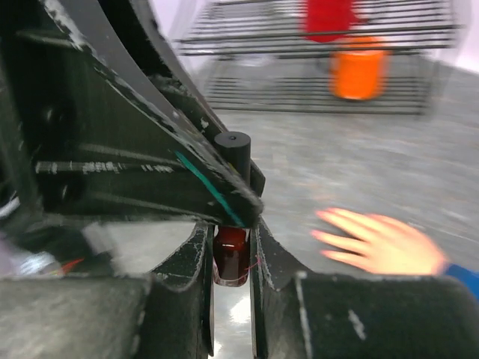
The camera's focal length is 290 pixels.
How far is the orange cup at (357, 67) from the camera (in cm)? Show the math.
Actual size ≈ 9.5 cm
Edges: (332, 65), (384, 70)
Size in the image = √((384 - 332)² + (70 - 65)²) = 52 px
Depth = focal length · actual size / size in the image = 290 · 9.5 / 52 = 53.0 cm
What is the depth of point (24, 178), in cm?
8.9
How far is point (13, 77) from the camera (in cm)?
7.7
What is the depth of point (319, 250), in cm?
41.1
